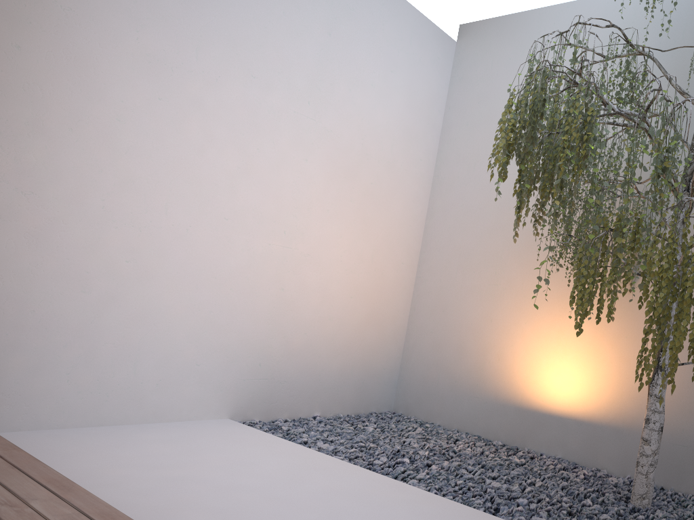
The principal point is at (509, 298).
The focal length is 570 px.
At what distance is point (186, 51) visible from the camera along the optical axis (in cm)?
311

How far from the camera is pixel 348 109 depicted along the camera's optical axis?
4.06 meters

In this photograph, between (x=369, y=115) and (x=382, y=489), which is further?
(x=369, y=115)

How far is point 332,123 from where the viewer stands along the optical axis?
3967 millimetres

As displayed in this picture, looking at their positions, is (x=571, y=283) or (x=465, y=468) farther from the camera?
(x=571, y=283)

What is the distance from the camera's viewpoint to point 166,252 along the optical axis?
3.14 m

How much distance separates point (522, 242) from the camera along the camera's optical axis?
433 cm

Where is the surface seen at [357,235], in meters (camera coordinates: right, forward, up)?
(-1.13, 4.27, 0.47)

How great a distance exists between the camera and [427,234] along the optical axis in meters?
4.85

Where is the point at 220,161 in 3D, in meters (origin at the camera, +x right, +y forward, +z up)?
(-1.69, 3.34, 0.80)

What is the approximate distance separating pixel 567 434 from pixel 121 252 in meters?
2.88

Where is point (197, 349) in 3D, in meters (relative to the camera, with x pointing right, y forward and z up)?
(-1.81, 3.34, -0.30)

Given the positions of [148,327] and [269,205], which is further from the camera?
[269,205]

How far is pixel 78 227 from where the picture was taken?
2.78 metres

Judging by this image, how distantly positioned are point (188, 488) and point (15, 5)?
2.26 meters

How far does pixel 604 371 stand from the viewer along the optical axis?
12.6ft

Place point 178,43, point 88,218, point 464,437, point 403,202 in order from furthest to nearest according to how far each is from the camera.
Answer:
point 403,202, point 464,437, point 178,43, point 88,218

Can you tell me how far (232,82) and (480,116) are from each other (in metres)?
1.96

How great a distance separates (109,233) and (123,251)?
0.37 feet

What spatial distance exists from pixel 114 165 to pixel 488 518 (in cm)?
256

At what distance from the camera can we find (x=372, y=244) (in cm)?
440

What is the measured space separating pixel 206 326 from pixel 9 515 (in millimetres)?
1979

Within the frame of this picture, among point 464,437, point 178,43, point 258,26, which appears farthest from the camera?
point 464,437
